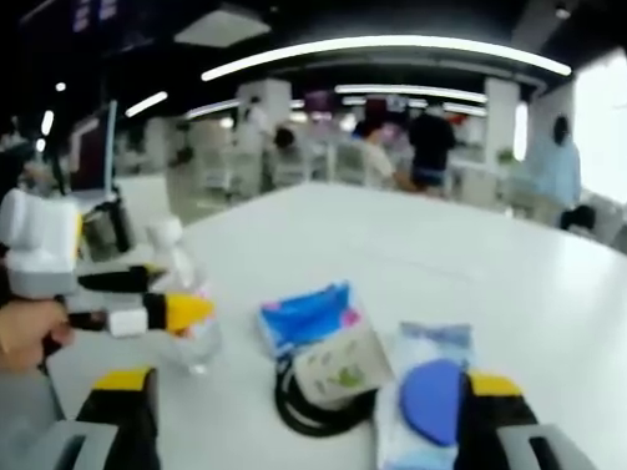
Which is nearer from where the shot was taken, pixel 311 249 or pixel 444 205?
pixel 311 249

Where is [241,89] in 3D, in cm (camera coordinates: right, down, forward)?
(-145.3, -306.4, 477.4)

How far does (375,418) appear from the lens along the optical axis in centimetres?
19.0

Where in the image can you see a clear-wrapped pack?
[418, 461]

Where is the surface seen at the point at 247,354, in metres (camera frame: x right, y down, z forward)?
(-0.078, 0.142, 0.286)

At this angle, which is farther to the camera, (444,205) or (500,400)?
(444,205)

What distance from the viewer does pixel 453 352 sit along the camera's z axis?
265mm

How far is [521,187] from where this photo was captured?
2.28 meters

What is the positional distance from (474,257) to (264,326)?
480 millimetres

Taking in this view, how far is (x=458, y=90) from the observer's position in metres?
4.30

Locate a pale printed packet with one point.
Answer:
[344, 363]

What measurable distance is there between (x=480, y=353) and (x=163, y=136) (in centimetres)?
573.3

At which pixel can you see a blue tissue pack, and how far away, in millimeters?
[311,314], 324 millimeters

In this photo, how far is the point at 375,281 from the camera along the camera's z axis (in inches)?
17.30

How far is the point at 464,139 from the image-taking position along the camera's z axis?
458.5cm

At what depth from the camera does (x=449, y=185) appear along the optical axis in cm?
270.1

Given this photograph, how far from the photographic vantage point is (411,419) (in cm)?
18.6

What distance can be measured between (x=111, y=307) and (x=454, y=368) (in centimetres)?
33.6

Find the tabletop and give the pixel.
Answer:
(590,328)

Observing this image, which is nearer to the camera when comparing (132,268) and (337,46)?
(132,268)

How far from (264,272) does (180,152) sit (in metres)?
5.32
